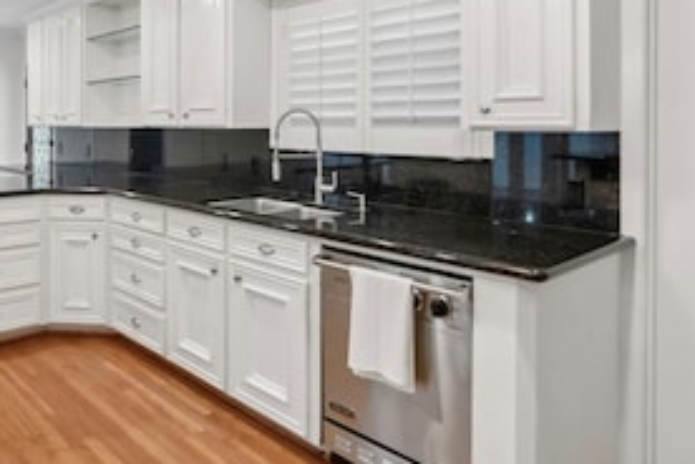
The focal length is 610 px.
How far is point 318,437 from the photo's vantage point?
8.40ft

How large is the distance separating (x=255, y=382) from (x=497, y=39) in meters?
1.71

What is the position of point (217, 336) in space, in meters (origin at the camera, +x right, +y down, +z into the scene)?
(-0.64, 0.47, 2.91)

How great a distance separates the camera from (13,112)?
629cm

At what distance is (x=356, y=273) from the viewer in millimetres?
2263

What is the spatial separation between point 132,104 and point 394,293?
9.73 feet

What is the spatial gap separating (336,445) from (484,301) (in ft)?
2.88

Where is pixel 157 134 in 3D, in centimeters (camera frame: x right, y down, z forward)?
(-148, -74, 442)

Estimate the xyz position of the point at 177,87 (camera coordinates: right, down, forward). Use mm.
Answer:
(-1045, -881, 3476)

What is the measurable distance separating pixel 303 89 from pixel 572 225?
1.50 meters

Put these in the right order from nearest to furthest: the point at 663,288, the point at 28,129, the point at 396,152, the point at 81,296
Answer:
the point at 663,288 < the point at 396,152 < the point at 81,296 < the point at 28,129

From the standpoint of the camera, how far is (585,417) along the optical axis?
2.30 m

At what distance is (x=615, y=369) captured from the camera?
8.11 feet

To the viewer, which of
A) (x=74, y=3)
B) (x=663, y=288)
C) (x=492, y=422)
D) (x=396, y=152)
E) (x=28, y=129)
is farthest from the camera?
(x=28, y=129)

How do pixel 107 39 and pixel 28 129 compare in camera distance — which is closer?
pixel 107 39

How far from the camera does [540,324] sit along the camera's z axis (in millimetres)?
1979

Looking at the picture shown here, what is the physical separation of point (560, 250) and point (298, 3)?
1.92m

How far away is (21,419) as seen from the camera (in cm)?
261

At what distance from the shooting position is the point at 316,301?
2.49m

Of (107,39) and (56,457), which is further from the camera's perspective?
(107,39)

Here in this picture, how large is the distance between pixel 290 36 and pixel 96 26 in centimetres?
201

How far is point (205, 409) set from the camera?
289cm

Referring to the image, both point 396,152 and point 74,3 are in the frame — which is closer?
point 396,152
